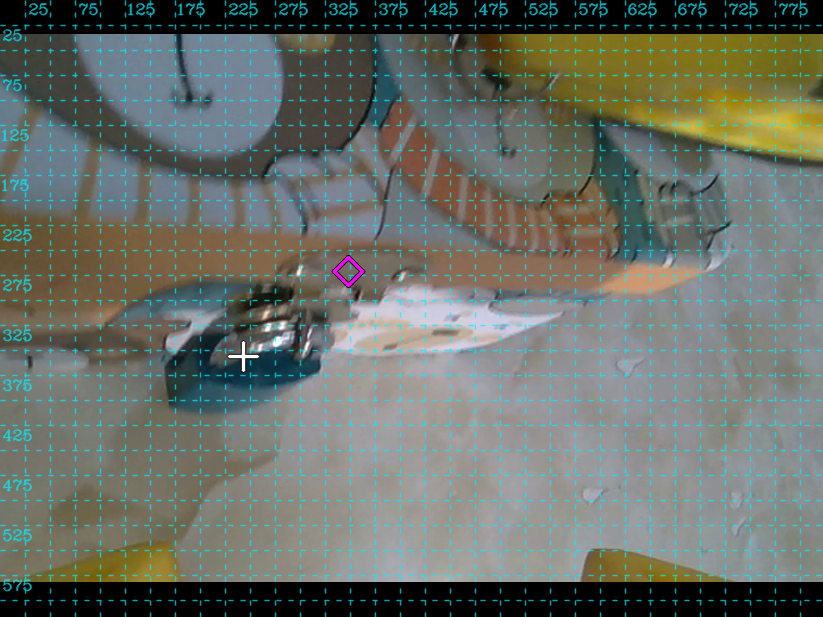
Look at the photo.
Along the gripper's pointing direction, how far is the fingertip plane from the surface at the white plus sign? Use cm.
2 cm in the pointing direction.

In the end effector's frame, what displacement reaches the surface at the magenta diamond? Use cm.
0 cm to the left, 5 cm up and 1 cm forward.

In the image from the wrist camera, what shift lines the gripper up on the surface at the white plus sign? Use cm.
2 cm to the left and 3 cm up, then it's aligned.

